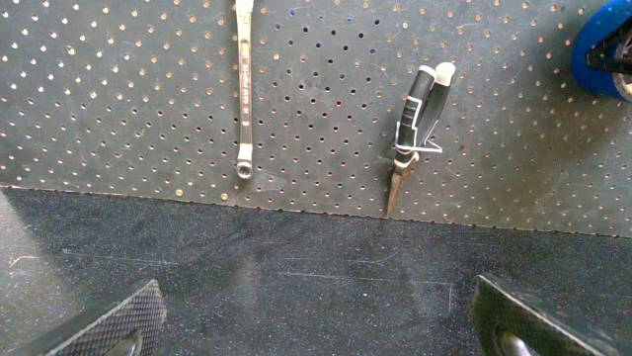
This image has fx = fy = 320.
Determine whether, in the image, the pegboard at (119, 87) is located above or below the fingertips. above
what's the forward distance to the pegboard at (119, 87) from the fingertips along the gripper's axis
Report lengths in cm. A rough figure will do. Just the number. 25
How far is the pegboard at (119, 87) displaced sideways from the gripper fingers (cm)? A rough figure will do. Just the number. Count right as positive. -20
